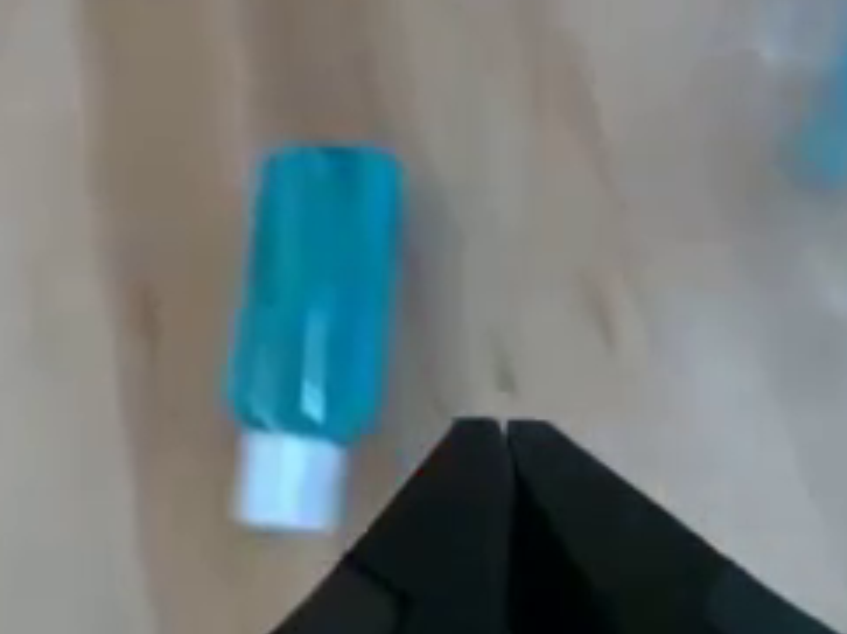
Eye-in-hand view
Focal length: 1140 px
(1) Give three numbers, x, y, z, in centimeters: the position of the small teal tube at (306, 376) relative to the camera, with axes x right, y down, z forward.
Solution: (-2.0, 2.4, 26.0)
